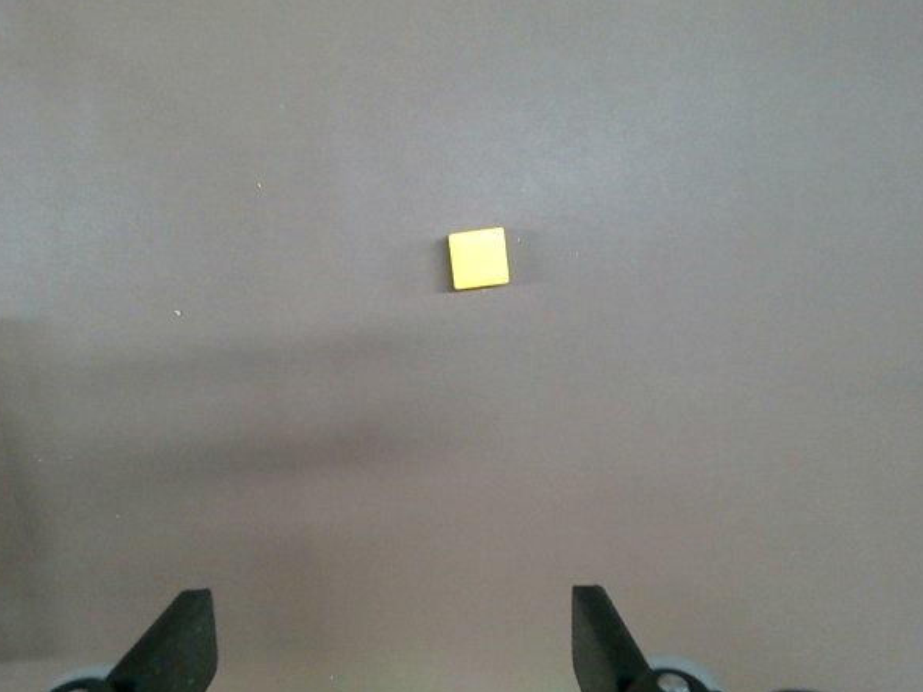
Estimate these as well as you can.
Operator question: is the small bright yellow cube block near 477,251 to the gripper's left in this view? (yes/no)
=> No
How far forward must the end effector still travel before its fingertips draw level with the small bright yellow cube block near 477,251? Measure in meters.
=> About 0.410 meters, forward only.
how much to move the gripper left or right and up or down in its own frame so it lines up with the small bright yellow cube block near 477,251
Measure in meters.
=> You'd move 0.055 meters right and 0.127 meters up.
